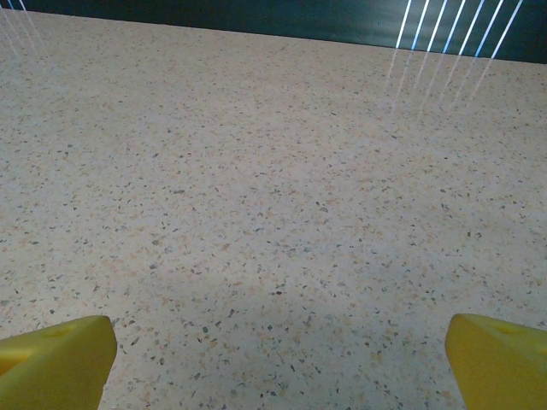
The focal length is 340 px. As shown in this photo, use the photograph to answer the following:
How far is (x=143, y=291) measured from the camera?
7.22 inches

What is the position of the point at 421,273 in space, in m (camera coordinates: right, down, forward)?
(0.086, 0.038, 0.195)

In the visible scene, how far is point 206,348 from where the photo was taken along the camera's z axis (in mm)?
164

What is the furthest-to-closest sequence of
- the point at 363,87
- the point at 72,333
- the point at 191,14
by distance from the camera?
1. the point at 191,14
2. the point at 363,87
3. the point at 72,333

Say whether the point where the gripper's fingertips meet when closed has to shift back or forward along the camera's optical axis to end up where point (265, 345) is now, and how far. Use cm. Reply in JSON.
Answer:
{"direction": "forward", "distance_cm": 7.3}

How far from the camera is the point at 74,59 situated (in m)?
0.366

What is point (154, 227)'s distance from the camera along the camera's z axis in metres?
0.213

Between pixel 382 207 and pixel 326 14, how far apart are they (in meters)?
0.280

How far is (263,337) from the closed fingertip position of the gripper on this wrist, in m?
0.082

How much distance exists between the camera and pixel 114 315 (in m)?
0.174

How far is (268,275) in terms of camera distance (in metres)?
0.192

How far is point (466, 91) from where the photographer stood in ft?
1.110

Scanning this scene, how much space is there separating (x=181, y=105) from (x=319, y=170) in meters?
0.148

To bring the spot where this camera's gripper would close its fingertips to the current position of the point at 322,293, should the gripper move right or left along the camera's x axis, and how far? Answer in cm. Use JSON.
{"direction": "right", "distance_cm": 2.5}

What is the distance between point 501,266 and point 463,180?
0.246 feet

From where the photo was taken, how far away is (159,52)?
381 millimetres

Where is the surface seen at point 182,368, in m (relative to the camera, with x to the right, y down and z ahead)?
(-0.044, 0.076, 0.158)

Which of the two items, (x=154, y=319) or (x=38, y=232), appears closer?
(x=154, y=319)

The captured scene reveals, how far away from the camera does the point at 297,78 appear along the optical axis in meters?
0.347

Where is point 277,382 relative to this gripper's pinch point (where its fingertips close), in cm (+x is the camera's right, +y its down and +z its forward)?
(0.0, 4.6, 6.2)

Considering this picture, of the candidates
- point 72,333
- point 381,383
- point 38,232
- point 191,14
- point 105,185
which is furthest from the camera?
point 191,14

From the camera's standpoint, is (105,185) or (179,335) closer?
(179,335)

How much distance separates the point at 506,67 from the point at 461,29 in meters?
0.068

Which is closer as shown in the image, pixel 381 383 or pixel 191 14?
pixel 381 383

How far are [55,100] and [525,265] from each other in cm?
39.8

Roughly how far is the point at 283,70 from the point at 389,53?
0.136 m

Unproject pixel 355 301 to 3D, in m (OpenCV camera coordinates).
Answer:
(0.044, 0.051, 0.183)
